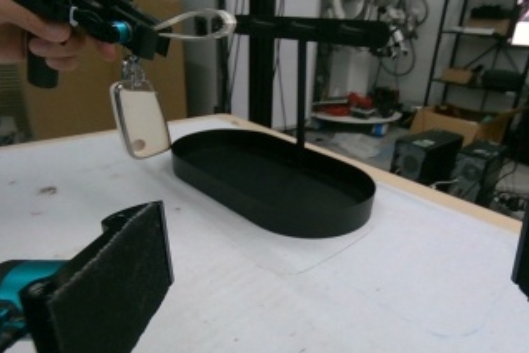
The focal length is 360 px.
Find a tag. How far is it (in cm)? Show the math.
Pixel: (142, 125)
Opposite edges: (123, 66), (151, 155)
Span in pixels = sqrt((151 - 123)**2 + (155 - 66)**2) = 93 px
Physical span ~ 7.5 cm
Depth = focal length * physical span / span in pixels = 360 * 7.5 / 93 = 29.0 cm
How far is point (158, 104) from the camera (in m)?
0.31
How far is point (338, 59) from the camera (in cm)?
317.0
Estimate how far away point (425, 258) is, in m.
0.34
